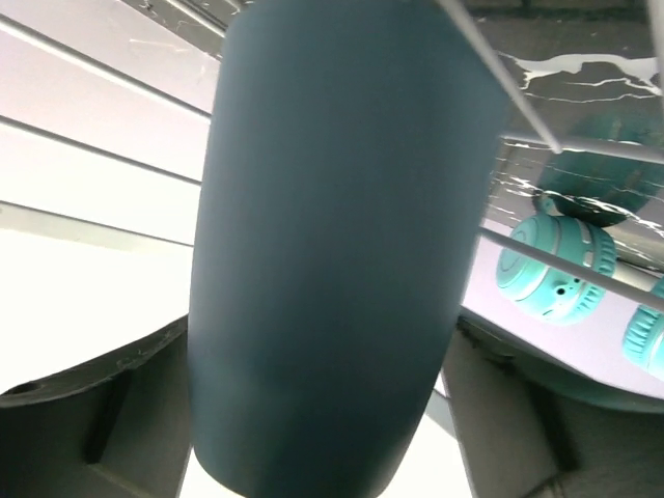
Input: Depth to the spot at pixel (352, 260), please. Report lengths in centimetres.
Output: approximately 8.1 cm
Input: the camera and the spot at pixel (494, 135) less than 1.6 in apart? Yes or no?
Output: no
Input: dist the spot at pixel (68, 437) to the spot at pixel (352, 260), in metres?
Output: approximately 0.056 m
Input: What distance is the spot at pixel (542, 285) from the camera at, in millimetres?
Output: approximately 268 mm
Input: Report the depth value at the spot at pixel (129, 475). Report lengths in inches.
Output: approximately 3.2 in
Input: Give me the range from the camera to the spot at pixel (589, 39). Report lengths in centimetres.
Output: approximately 9.4 cm
